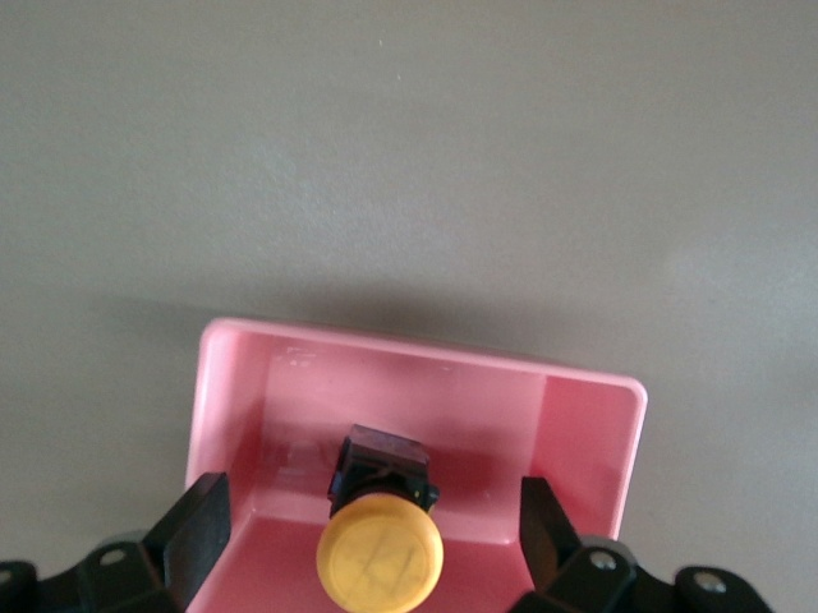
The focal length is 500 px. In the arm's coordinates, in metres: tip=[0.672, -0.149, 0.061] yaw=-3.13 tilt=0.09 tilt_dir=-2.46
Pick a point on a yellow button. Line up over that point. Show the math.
Yellow button: at (381, 545)
Going straight down, the gripper lands at: (379, 488)
Gap right in the picture ~ 0.001 m
Gap up in the picture ~ -0.012 m
Picture right, in the arm's axes = (cos(yaw), sin(yaw)) = (cos(-3.13), sin(-3.13)) = (-1.000, -0.012)
Picture up, in the arm's axes = (-sin(yaw), cos(yaw)) = (0.012, -1.000)
Move = gap right * picture right + gap up * picture up = 0.001 * (-1.000, -0.012) + (-0.012) * (0.012, -1.000) = (-0.001, 0.012) m
Target = tip + move = (0.672, -0.149) + (-0.001, 0.012) = (0.671, -0.137) m
Distance to move = sqrt((-0.001)**2 + 0.012**2) = 0.012 m
Lined up to begin with (within 0.02 m)? 0.012 < 0.02, so yes
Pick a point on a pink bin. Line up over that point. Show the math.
Pink bin: at (283, 388)
Going straight down, the gripper lands at: (379, 488)
Gap right in the picture ~ -0.042 m
Gap up in the picture ~ 0.020 m
Picture right, in the arm's axes = (cos(yaw), sin(yaw)) = (cos(-3.13), sin(-3.13)) = (-1.000, -0.012)
Picture up, in the arm's axes = (-sin(yaw), cos(yaw)) = (0.012, -1.000)
Move = gap right * picture right + gap up * picture up = -0.042 * (-1.000, -0.012) + 0.020 * (0.012, -1.000) = (0.042, -0.019) m
Target = tip + move = (0.672, -0.149) + (0.042, -0.019) = (0.714, -0.168) m
Distance to move = sqrt(0.042**2 + (-0.019)**2) = 0.046 m
Lined up to begin with (within 0.02 m)? 0.046 >= 0.02, so no
